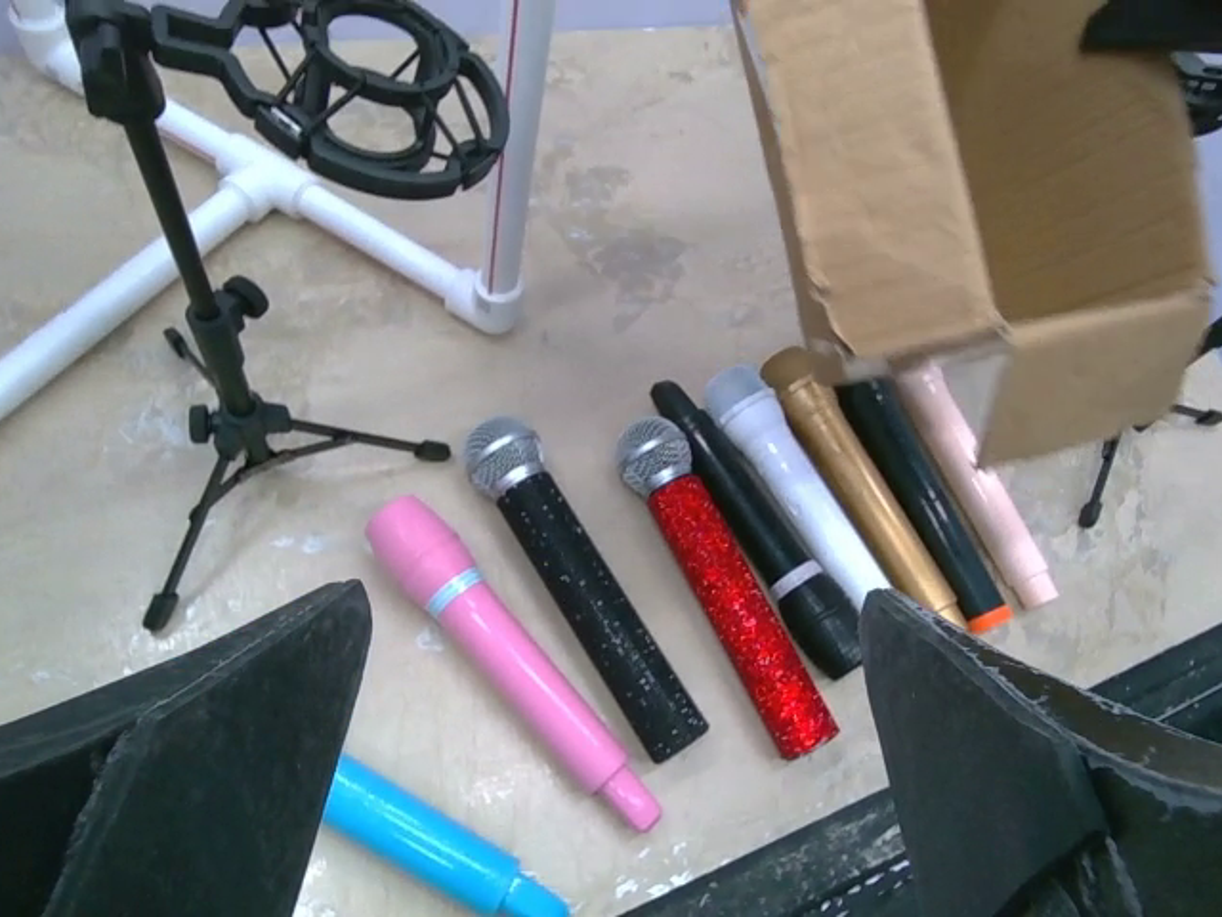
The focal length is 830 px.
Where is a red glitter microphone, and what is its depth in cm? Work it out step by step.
Pixel: (652, 453)
Endpoints: (635, 422), (809, 752)
Size in the image = sqrt((809 - 635)^2 + (752 - 422)^2) = 373 px
True size ≈ 23.1 cm
Distance from the camera = focal length * true size / size in the image = 830 * 23.1 / 373 = 51.4 cm
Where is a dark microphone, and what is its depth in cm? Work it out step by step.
Pixel: (510, 476)
Endpoints: (483, 422), (677, 752)
Size in the image = sqrt((677 - 483)^2 + (752 - 422)^2) = 383 px
True size ≈ 22.8 cm
Distance from the camera = focal length * true size / size in the image = 830 * 22.8 / 383 = 49.4 cm
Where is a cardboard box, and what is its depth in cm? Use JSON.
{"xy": [984, 113], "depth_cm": 44.1}
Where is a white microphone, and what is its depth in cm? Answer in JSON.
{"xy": [741, 402], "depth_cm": 57.3}
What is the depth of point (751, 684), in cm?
50.1
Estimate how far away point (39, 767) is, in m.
0.068
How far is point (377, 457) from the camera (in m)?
0.534
